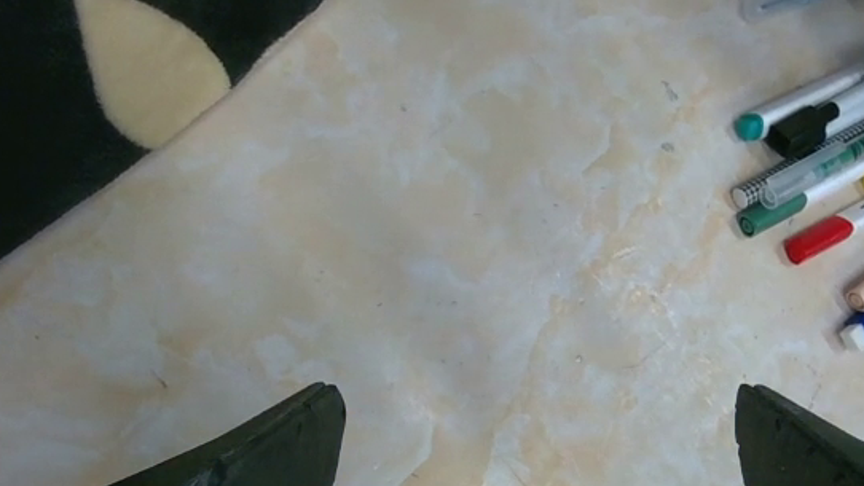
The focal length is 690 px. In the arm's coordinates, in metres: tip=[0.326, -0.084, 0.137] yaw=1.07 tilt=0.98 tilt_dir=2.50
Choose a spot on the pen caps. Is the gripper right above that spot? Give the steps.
Pen caps: pixel (816, 239)
Going straight down, the gripper lands at: (471, 393)
Gap right in the image ≈ 0.156 m
Gap up in the image ≈ 0.069 m
Image right, in the arm's axes = (cos(yaw), sin(yaw)) = (cos(1.07), sin(1.07)) = (0.480, 0.877)
Image up, in the arm's axes = (-sin(yaw), cos(yaw)) = (-0.877, 0.480)
Move = gap right × image right + gap up × image up = 0.156 × (0.480, 0.877) + 0.069 × (-0.877, 0.480) = (0.014, 0.170) m
New position = tip + move = (0.326, -0.084) + (0.014, 0.170) = (0.340, 0.086) m
Distance to move = √(0.014² + 0.170²) = 0.171 m
Lined up (within 0.02 m)? 0.171 ≥ 0.02, so no
